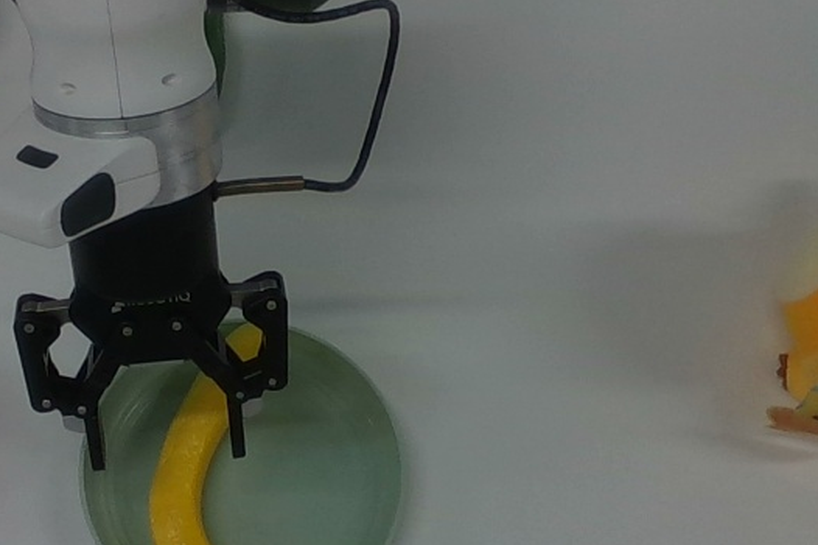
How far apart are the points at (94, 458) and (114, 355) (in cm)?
7.2
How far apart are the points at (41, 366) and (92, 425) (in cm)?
4.7
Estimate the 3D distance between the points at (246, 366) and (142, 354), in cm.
6.1
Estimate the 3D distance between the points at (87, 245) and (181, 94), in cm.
9.0
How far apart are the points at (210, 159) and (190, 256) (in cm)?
4.9
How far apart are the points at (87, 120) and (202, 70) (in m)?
0.058
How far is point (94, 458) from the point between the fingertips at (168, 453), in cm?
4.3
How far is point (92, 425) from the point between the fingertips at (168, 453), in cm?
5.1
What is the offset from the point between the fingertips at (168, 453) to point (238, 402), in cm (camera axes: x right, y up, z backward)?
3.9, 3.1, 3.0
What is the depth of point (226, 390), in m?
0.735
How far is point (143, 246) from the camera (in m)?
0.660
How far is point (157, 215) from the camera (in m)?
0.658
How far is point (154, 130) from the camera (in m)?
0.624
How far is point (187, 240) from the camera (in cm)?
66.8
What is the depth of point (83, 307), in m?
0.704
